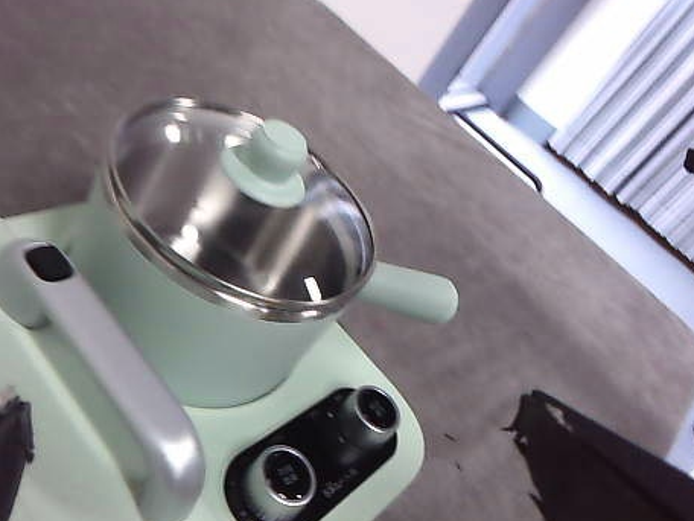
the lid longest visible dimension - 6 inches
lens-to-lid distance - 14 inches
